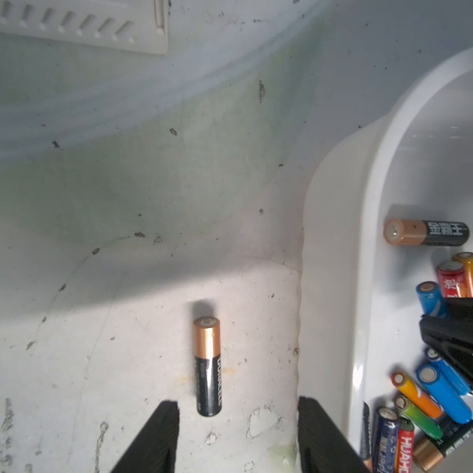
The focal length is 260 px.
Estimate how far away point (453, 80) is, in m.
0.078
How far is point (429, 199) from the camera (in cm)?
15.8
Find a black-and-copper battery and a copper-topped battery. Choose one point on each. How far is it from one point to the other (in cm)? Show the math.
Black-and-copper battery: at (207, 360), depth: about 13.5 cm
Copper-topped battery: at (207, 324), depth: about 13.5 cm
Gap across the image: about 1.7 cm
Depth gap = 13.5 - 13.5 = 0.0 cm
Total distance = sqrt(gap across the image^2 + depth gap^2) = sqrt(1.7^2 + 0.0^2) = 1.7 cm
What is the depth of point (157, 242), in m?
0.131
